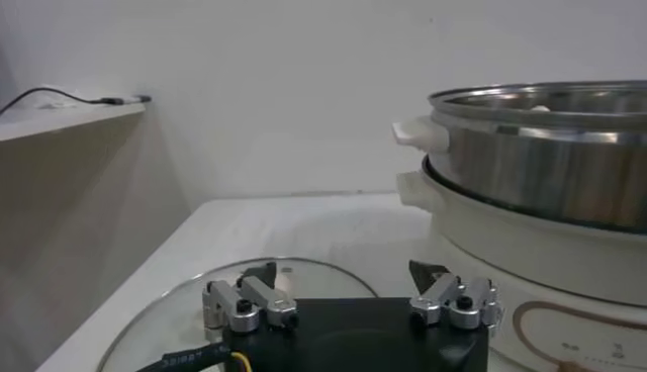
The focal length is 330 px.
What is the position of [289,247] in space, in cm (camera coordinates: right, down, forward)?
(-5.4, 8.7, 52.6)

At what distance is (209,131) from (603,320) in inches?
26.47

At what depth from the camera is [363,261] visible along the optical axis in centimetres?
47.5

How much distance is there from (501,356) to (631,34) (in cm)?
63.7

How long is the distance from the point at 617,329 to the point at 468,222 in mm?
116

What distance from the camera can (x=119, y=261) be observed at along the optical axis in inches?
32.58

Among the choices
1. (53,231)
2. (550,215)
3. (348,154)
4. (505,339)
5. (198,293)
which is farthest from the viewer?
(53,231)

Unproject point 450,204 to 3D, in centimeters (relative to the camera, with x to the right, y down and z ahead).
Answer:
(11.2, 1.2, 29.4)

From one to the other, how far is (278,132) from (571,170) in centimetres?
54.9

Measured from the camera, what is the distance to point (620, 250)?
0.693 ft

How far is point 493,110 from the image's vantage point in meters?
0.244

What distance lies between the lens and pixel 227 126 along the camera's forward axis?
2.269 feet

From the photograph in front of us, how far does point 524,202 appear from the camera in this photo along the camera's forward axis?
23.7 centimetres

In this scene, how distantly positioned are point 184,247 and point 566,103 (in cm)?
58.7

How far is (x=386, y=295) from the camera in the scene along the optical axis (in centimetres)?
39.8

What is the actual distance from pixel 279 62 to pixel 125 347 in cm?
52.0

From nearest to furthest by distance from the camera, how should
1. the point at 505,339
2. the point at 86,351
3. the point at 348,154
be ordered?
the point at 505,339, the point at 86,351, the point at 348,154

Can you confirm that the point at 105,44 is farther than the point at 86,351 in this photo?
Yes

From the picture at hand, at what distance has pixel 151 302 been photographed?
0.415 m

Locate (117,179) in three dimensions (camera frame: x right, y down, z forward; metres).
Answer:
(-0.466, -0.027, 0.749)

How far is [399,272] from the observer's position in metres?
0.443

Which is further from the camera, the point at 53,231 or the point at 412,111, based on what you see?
the point at 53,231

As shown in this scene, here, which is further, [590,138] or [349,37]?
[349,37]
